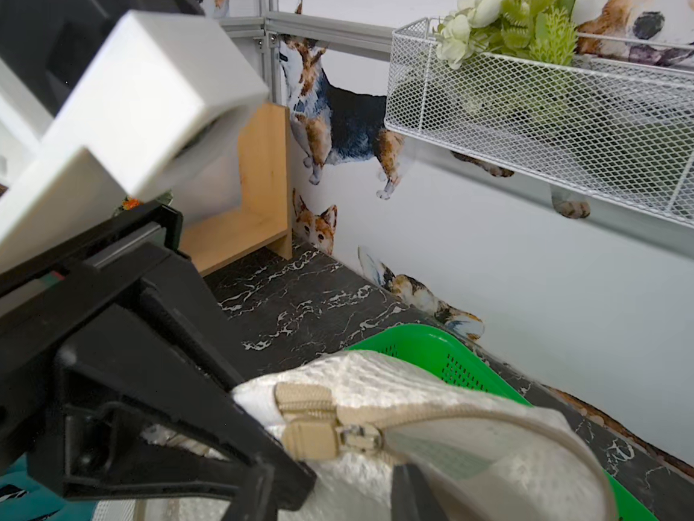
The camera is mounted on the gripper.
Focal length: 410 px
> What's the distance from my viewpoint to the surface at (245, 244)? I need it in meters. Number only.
0.769
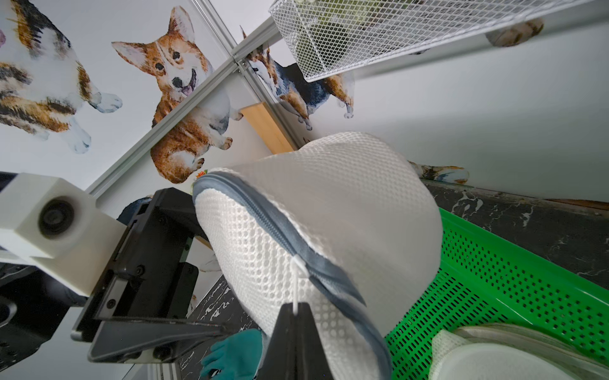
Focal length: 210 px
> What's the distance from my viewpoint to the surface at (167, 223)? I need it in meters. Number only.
0.200
